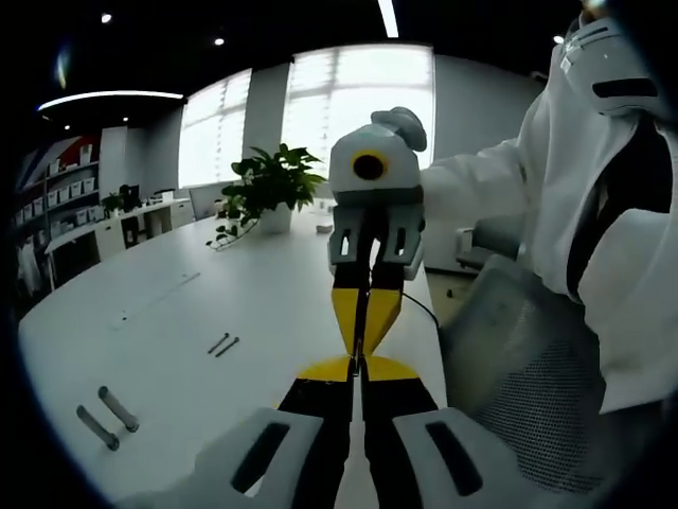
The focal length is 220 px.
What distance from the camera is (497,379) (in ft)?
0.680

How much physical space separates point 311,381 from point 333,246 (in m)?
0.117

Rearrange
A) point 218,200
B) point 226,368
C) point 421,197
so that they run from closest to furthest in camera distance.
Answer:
1. point 421,197
2. point 226,368
3. point 218,200

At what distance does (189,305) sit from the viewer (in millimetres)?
359

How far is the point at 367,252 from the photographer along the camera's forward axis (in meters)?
0.186

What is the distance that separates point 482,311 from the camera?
0.283 m

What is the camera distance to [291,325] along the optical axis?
35.5 centimetres

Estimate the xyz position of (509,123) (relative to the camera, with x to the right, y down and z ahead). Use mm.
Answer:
(1725, -1493, 1689)

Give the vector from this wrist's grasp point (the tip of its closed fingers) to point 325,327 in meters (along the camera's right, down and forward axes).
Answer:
(-0.049, 0.055, 0.242)

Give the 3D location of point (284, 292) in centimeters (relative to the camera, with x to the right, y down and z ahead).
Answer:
(-14.4, 7.0, 45.2)

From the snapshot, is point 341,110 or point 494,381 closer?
point 494,381

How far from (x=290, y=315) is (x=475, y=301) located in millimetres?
309

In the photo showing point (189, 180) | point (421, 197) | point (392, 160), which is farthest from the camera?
point (189, 180)

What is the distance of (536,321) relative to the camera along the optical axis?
19.4 centimetres

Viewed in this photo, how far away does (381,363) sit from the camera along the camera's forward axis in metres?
0.102

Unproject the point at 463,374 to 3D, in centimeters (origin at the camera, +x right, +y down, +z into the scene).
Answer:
(15.5, 16.3, 25.6)

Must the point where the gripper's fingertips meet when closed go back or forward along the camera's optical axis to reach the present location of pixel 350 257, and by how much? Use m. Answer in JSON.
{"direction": "forward", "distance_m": 0.057}

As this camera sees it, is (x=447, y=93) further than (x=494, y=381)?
Yes

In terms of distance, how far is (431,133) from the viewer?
2043mm

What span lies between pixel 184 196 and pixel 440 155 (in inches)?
158.56

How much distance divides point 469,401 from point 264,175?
0.891 metres

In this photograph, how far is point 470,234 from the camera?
70.98 inches

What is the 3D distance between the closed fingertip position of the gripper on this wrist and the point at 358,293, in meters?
0.051

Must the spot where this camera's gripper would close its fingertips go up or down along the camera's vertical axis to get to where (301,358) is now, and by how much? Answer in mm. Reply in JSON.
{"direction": "down", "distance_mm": 81}

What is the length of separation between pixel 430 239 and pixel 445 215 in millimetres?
2229

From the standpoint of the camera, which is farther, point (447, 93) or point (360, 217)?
point (447, 93)

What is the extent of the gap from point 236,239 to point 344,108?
2.162 meters
